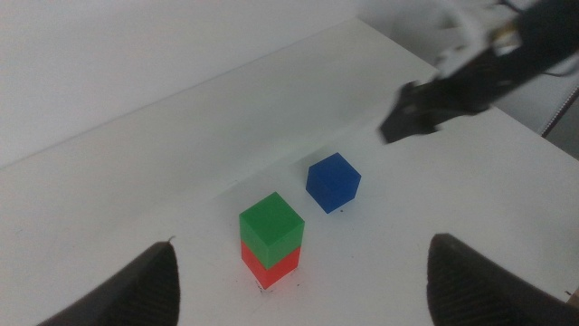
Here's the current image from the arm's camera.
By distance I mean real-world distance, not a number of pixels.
Tell me how far it is between the spot at (258, 127) and the spot at (56, 262). Reply in plain English.
=> A string stretched from the spot at (258, 127) to the spot at (56, 262) would measure 329 millimetres.
how far away is the spot at (298, 270) from the camera in this shot
Reply in plain English.
=> The distance from the camera to the spot at (298, 270) is 499 millimetres.
Camera-to-spot at (273, 281) range? Reply in plain English.
=> The depth of the spot at (273, 281) is 478 millimetres.
Give the 3D distance separating the spot at (273, 281) and the spot at (425, 205). Reply in plain English.
=> Taking depth into account, the spot at (273, 281) and the spot at (425, 205) are 238 millimetres apart.
Straight-line distance, the spot at (402, 69) to the spot at (8, 25)? Reply in plain English.
=> The spot at (8, 25) lies at a distance from the spot at (402, 69) of about 600 millimetres.
distance from camera to the spot at (402, 69)? Reply in plain English.
=> The z-distance from the camera to the spot at (402, 69) is 756 millimetres.
